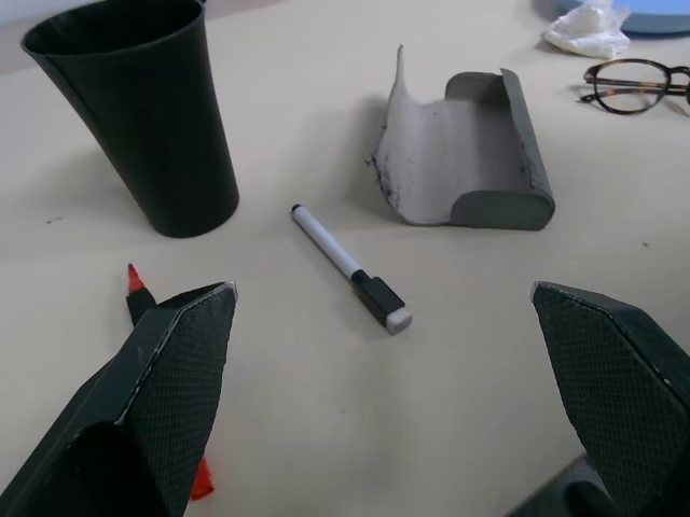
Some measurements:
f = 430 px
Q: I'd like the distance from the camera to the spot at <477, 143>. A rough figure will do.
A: 12 inches
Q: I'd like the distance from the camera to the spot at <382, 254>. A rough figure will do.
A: 9 inches
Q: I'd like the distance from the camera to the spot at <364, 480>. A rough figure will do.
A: 6 inches
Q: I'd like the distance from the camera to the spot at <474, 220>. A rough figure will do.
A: 10 inches
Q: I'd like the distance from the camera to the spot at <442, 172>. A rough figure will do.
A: 11 inches
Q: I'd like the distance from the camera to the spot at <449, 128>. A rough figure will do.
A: 13 inches
